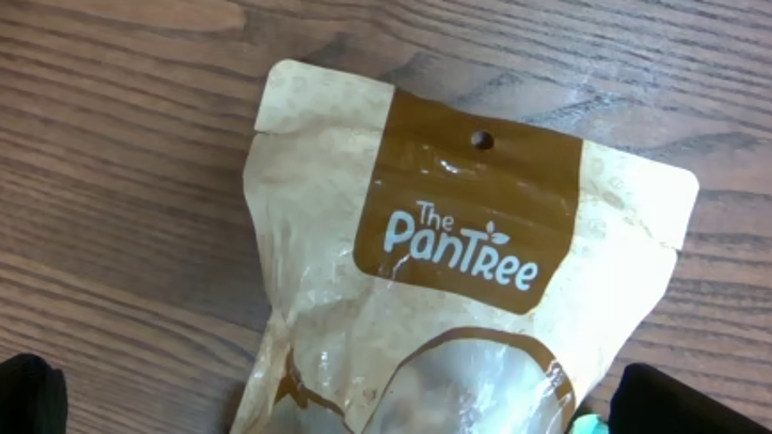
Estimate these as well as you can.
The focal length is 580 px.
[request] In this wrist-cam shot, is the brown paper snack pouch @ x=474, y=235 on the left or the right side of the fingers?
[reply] right
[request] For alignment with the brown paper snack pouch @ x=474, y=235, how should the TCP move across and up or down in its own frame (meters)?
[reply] right by 0.046, then down by 0.023
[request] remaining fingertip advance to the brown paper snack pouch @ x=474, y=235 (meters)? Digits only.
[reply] 0.088
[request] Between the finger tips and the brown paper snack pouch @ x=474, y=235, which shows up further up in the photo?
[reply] the brown paper snack pouch @ x=474, y=235
